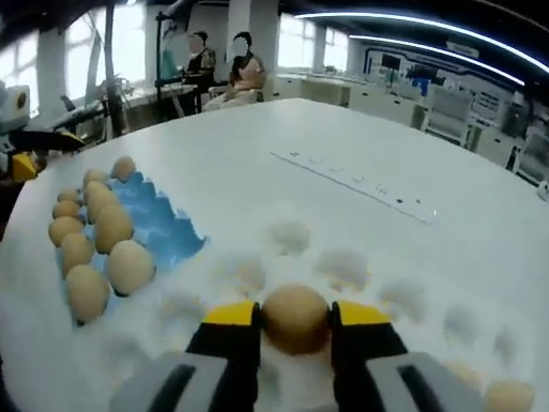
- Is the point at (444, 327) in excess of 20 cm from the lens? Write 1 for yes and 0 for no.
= 0
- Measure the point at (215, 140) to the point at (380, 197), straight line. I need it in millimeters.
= 350
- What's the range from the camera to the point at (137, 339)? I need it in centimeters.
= 10.0
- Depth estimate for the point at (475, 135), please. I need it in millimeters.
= 1508
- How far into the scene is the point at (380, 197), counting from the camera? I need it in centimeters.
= 28.7
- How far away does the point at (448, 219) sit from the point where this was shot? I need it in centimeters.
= 24.1
